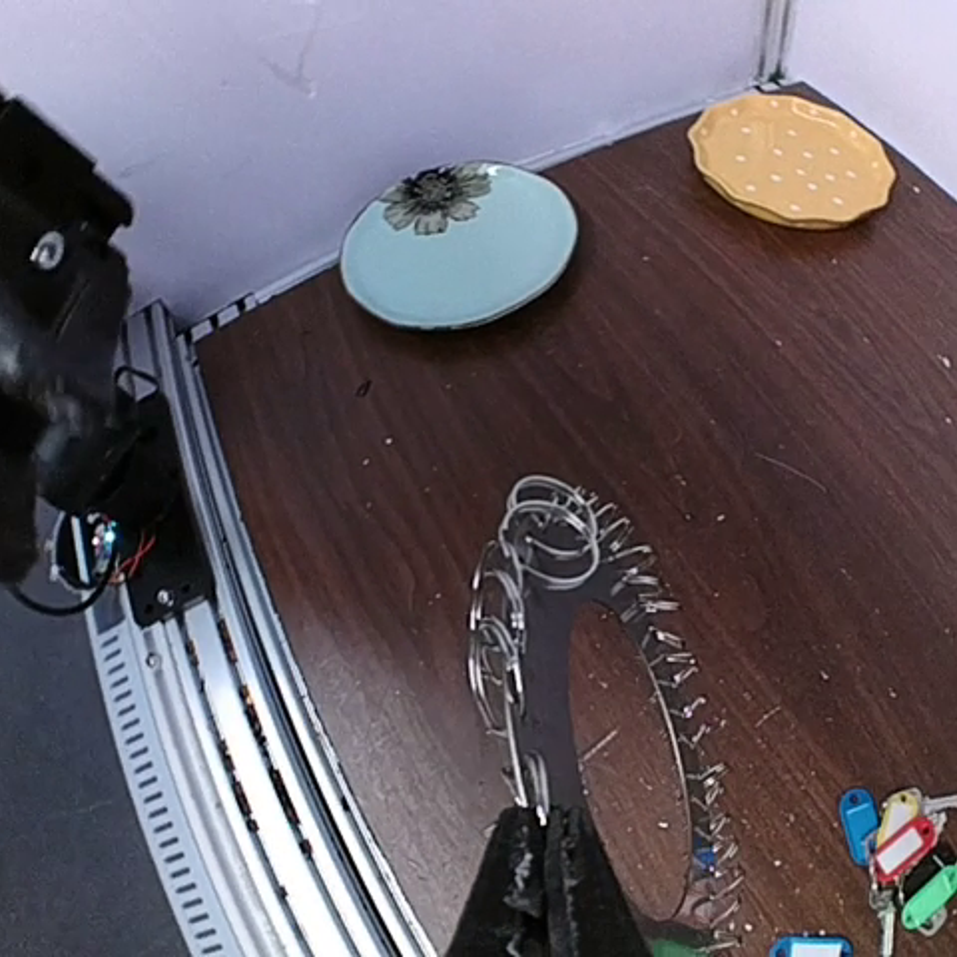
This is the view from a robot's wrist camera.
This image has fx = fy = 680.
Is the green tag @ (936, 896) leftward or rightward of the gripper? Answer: Right.
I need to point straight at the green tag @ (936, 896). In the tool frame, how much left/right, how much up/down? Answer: Right by 236 millimeters, then down by 261 millimeters.
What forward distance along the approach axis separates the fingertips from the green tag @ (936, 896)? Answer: 111 millimeters.
